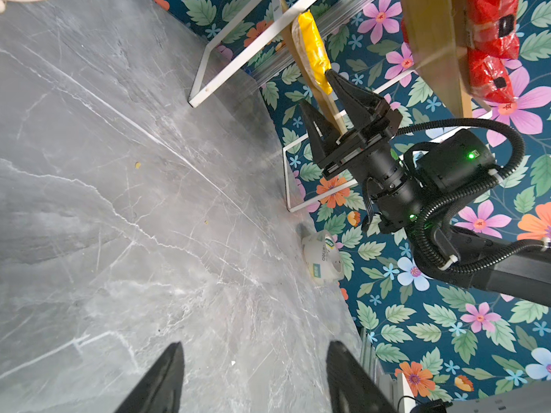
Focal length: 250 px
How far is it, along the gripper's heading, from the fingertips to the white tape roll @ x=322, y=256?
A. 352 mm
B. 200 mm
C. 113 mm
A. 352 mm
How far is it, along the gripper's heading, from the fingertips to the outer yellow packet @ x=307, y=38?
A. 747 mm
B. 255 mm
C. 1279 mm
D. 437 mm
B. 255 mm
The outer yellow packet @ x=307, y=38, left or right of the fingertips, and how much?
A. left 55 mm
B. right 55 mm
B. right 55 mm
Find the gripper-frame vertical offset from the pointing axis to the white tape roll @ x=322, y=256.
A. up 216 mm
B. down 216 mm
B. down 216 mm
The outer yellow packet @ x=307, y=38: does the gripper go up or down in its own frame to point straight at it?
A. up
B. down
A. up
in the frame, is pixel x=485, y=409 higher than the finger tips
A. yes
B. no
B. no
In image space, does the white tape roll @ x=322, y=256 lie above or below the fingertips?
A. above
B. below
A. above
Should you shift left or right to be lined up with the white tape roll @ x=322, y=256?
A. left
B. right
B. right
